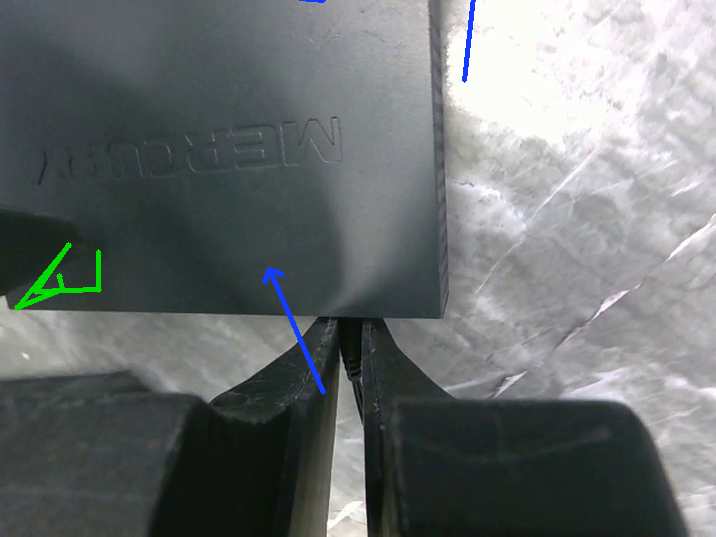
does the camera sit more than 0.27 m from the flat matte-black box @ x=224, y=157 nope
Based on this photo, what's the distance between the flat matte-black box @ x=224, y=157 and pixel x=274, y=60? Roughly 0.029 m.
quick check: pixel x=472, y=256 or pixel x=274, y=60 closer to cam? It looks like pixel x=274, y=60 is nearer.
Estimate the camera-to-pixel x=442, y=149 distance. That's 0.126 m.
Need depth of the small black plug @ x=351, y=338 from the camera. Somewhere near 0.129 m.
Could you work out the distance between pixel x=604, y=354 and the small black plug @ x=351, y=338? It's about 0.078 m.
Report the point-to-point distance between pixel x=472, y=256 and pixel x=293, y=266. About 0.055 m, straight-line.
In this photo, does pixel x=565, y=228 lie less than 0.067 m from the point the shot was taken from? nope
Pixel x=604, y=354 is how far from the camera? Maybe 0.135 m.
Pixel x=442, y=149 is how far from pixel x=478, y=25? Roughly 0.035 m in a straight line.
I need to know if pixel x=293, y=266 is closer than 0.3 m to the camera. yep
